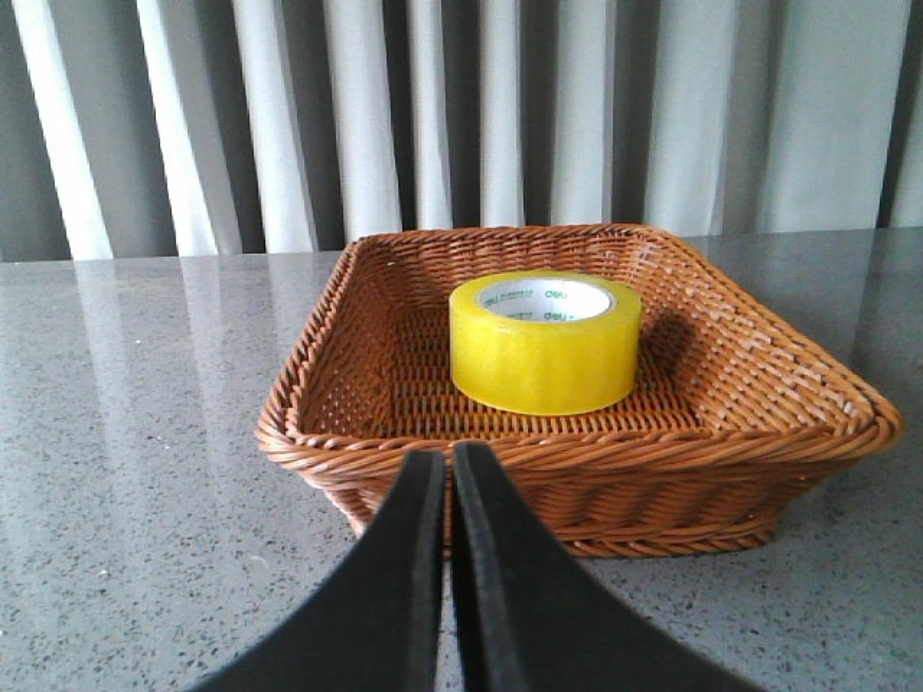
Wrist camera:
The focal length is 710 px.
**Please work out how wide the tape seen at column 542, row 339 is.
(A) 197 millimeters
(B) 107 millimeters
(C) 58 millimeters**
(B)

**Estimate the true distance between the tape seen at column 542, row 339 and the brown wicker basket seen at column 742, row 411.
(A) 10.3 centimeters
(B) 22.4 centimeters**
(A)

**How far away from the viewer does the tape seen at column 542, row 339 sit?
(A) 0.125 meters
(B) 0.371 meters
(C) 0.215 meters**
(B)

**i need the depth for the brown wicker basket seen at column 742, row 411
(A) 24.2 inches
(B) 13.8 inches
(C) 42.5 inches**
(B)

